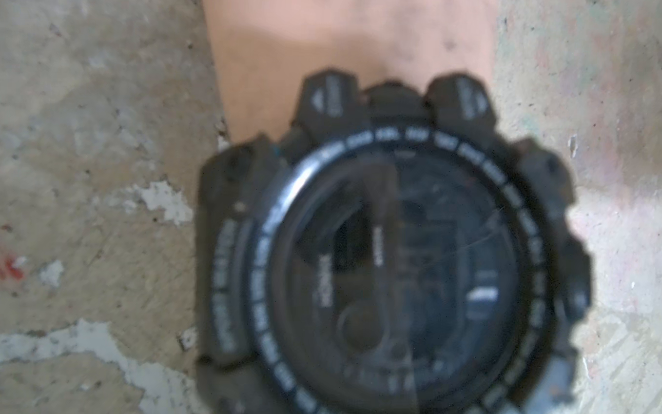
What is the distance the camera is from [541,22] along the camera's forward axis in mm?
135

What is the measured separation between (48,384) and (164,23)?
0.297ft

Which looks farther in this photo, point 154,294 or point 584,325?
point 584,325

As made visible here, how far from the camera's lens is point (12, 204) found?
0.084 meters

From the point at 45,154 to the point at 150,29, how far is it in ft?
0.127

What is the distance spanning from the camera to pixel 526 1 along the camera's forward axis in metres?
0.132

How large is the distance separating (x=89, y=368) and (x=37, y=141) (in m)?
0.054

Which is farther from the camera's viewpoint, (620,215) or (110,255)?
(620,215)

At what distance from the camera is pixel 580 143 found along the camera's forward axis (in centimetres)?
14.5

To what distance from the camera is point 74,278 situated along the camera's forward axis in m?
0.088

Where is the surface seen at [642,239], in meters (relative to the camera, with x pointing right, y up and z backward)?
(0.170, -0.017, -0.163)

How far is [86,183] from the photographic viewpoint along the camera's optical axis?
88 mm

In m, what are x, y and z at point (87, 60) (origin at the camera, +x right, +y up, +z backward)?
(-0.059, 0.033, -0.088)

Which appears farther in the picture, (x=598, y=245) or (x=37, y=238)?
(x=598, y=245)

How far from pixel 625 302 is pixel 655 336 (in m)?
0.039

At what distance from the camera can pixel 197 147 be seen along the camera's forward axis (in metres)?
0.095

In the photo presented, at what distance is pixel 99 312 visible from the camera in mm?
89
